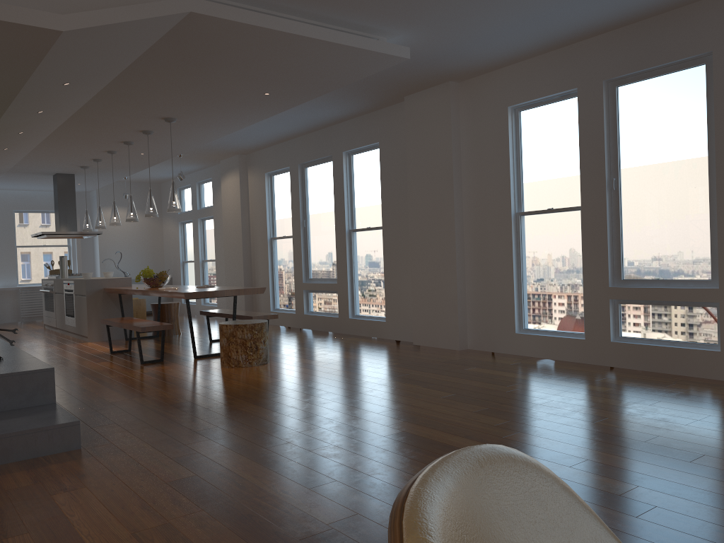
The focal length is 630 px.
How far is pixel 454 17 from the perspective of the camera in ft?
15.1

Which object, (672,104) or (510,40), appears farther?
(510,40)

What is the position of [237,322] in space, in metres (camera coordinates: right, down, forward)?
(-1.18, 0.49, 5.96)

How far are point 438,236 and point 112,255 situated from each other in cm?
845

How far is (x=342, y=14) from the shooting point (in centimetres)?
446

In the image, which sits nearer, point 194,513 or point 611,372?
point 194,513

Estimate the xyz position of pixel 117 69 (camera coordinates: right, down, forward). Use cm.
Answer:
(-190, -156, 485)

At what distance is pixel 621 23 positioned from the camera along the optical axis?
4.86 metres

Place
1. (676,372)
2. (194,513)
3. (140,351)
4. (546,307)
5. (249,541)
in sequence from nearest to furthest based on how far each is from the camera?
(249,541), (194,513), (676,372), (546,307), (140,351)

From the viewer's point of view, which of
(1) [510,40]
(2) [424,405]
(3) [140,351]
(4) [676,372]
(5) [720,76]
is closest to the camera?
(2) [424,405]

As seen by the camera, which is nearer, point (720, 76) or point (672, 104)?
point (720, 76)

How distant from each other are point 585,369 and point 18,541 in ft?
13.6

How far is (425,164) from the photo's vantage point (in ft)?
21.6

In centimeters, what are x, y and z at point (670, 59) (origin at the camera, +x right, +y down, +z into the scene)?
(229, -157, 465)

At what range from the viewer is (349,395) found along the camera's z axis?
443 centimetres

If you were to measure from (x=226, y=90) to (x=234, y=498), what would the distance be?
4054 millimetres

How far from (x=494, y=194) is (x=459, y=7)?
2055 millimetres

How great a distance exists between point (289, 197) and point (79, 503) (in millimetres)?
7028

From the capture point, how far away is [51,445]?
3.29m

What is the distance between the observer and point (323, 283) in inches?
333

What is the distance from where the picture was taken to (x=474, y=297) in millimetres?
6305

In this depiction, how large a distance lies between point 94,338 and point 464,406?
6028 mm

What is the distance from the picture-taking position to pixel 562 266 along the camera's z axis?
5559 mm
